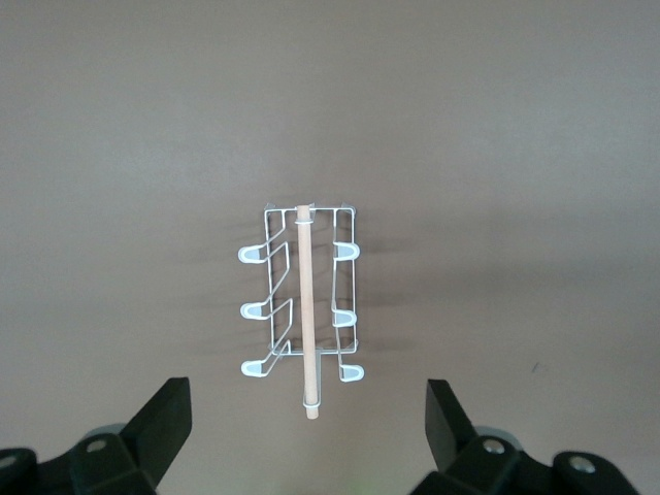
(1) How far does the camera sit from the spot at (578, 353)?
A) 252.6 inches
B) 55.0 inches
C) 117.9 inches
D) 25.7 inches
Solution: D)
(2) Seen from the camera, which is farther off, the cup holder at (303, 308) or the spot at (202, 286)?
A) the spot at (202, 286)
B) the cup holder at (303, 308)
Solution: A)
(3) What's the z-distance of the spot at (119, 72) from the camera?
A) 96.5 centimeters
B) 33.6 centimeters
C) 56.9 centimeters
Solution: C)
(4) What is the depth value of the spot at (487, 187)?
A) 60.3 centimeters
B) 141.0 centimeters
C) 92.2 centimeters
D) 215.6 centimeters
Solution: A)
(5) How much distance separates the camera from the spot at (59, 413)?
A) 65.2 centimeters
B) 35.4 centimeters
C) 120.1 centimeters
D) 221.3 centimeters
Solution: A)
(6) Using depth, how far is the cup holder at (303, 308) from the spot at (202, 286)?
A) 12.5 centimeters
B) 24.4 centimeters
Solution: B)
